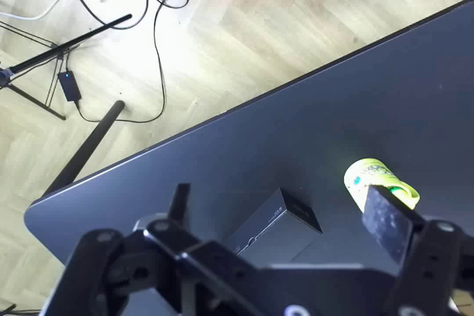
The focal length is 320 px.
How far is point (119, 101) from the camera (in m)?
1.319
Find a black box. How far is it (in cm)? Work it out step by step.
Pixel: (281, 228)
Opposite edges: (253, 212), (295, 255)
Apparent size = √((295 − 253)² + (255 − 212)²) = 60 px
Real size ≈ 12.0 cm
Distance from the camera = focal length × real size ÷ apparent size = 320 × 12.0 ÷ 60 = 64.0 cm
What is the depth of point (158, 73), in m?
1.285
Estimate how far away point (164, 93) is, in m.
1.323
